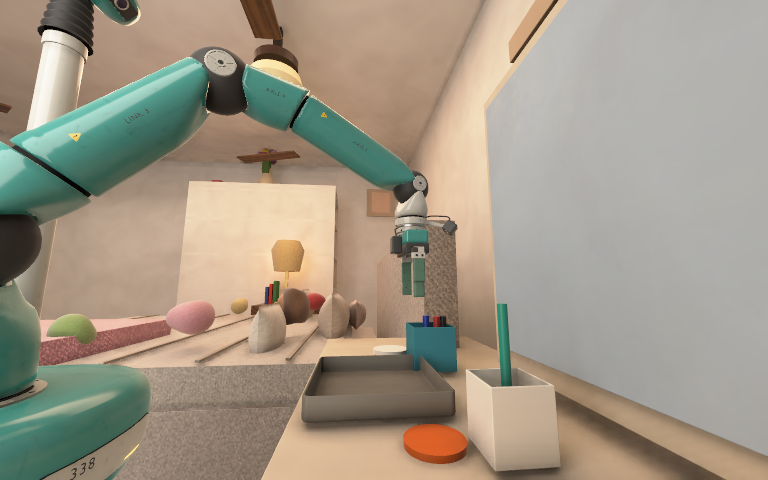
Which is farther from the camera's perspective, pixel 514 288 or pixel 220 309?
pixel 220 309

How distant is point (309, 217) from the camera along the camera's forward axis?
3466 mm

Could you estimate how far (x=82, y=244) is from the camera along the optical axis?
3.85 m

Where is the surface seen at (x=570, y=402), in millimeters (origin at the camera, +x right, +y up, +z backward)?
(308, -269, -493)

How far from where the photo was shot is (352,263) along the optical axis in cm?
416.1

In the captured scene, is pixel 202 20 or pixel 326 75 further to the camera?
pixel 326 75

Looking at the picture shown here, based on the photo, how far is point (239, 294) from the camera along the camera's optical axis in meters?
3.26

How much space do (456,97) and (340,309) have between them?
72.68 inches

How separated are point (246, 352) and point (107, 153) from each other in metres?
0.91

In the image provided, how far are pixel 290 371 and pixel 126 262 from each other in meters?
4.22

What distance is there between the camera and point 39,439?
293 millimetres

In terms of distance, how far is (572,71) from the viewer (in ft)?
1.39

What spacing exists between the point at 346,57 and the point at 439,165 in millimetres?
1164

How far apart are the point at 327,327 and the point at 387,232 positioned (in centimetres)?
293.3

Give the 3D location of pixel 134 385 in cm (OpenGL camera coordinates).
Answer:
(-35.3, -20.6, -42.1)

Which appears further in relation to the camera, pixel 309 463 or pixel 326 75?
pixel 326 75

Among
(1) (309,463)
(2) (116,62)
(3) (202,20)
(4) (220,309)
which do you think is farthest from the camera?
(4) (220,309)

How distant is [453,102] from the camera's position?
2.38m

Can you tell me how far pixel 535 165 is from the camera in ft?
1.67

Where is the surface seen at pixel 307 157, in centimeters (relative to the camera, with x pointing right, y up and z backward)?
(-103.2, 111.3, -402.0)

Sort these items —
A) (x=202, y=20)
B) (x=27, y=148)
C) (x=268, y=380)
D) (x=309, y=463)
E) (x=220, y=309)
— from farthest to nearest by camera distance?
1. (x=220, y=309)
2. (x=202, y=20)
3. (x=268, y=380)
4. (x=27, y=148)
5. (x=309, y=463)

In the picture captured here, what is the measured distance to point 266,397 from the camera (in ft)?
3.05

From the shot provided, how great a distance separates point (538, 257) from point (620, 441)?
257 millimetres
